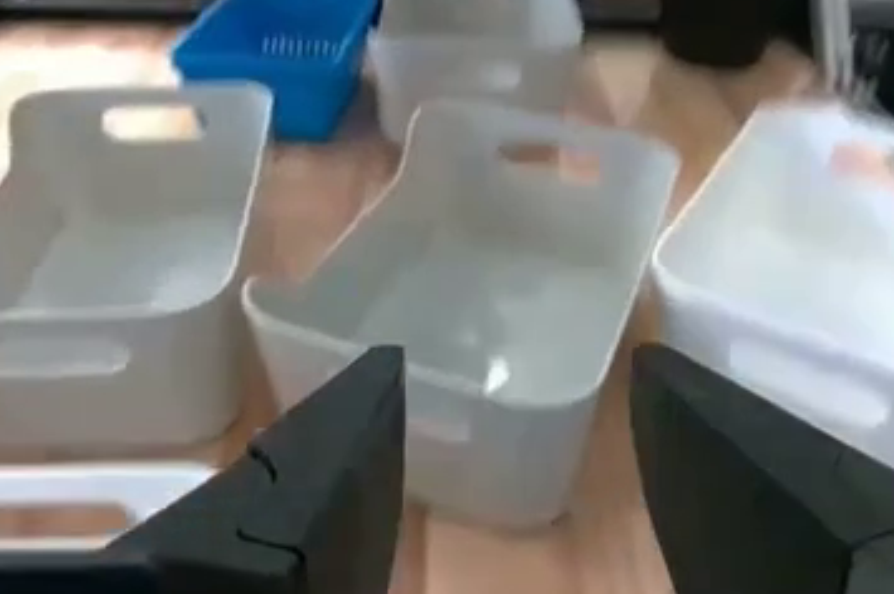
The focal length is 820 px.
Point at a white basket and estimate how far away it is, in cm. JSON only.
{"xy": [484, 270], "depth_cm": 45.0}
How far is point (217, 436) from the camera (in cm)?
35.4
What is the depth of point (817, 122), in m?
0.434
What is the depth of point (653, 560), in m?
0.307
